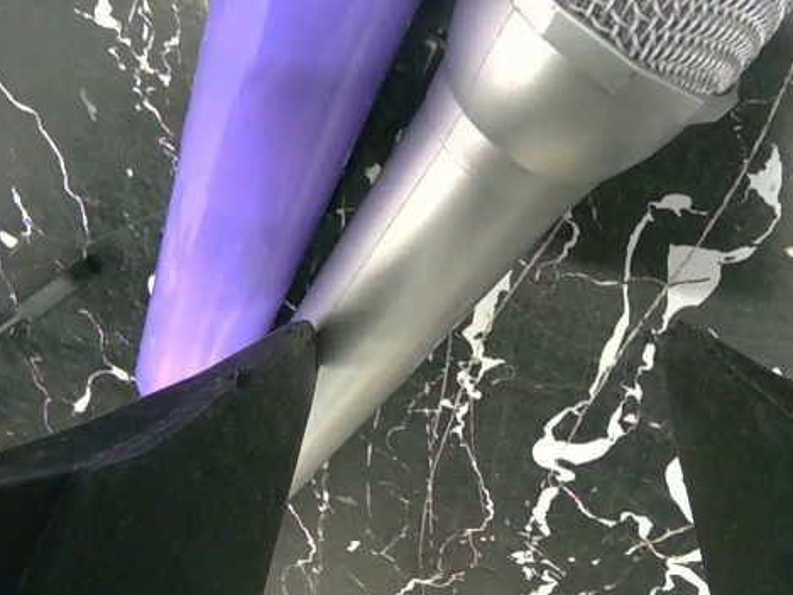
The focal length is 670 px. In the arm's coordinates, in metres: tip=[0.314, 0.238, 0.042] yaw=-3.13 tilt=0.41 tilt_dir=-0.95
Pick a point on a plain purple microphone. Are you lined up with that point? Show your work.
Plain purple microphone: pixel (291, 58)
Spot straight below the gripper: (514, 274)
Offset right in the picture ~ -0.033 m
Offset up in the picture ~ 0.063 m
Picture right, in the arm's axes = (cos(yaw), sin(yaw)) = (cos(-3.13), sin(-3.13)) = (-1.000, -0.012)
Picture up, in the arm's axes = (-sin(yaw), cos(yaw)) = (0.012, -1.000)
Move = offset right * picture right + offset up * picture up = -0.033 * (-1.000, -0.012) + 0.063 * (0.012, -1.000) = (0.034, -0.063) m
Target = tip + move = (0.314, 0.238) + (0.034, -0.063) = (0.348, 0.175) m
Length of the move = sqrt(0.034**2 + (-0.063)**2) = 0.072 m
Lined up (within 0.02 m)? 0.072 >= 0.02, so no
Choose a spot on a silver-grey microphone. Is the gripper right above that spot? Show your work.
Silver-grey microphone: pixel (494, 159)
Spot straight below the gripper: (514, 274)
Offset right in the picture ~ 0.005 m, ignoring height (the point only appears left of the landing spot because of the viewpoint)
Offset up in the picture ~ 0.048 m
Picture right, in the arm's axes = (cos(yaw), sin(yaw)) = (cos(-3.13), sin(-3.13)) = (-1.000, -0.012)
Picture up, in the arm's axes = (-sin(yaw), cos(yaw)) = (0.012, -1.000)
Move = offset right * picture right + offset up * picture up = 0.005 * (-1.000, -0.012) + 0.048 * (0.012, -1.000) = (-0.004, -0.048) m
Target = tip + move = (0.314, 0.238) + (-0.004, -0.048) = (0.310, 0.190) m
Length of the move = sqrt((-0.004)**2 + (-0.048)**2) = 0.048 m
Lined up (within 0.02 m)? 0.048 >= 0.02, so no
